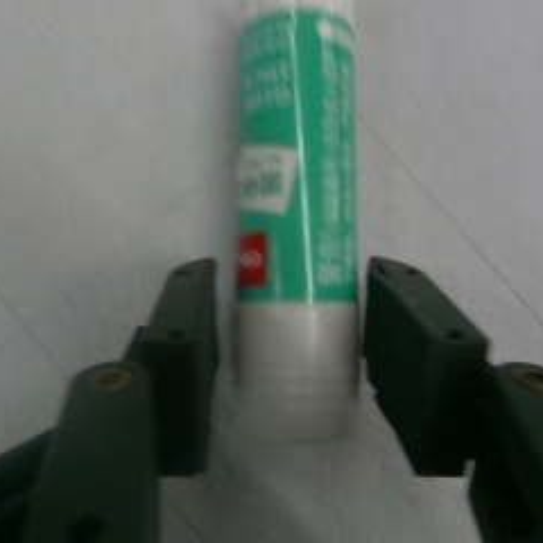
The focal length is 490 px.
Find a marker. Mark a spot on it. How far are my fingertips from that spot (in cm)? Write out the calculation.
Where the fingertips would meet: at (286, 299), depth ≈ 11.2 cm
Marker: at (297, 308), depth ≈ 9.2 cm
Ahead = object depth - fingertip depth = 9.2 - 11.2 = -2.0 cm
Right of the fingertips ≈ 0.0 cm
Down from the fingertips ≈ 0.1 cm
Total distance = √(ahead² + right² + down²) = √((-2.0)² + 0.0² + 0.1²) = 2.0 cm
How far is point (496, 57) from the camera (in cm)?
12.1
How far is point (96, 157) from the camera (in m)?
0.117
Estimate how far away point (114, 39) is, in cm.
11.9
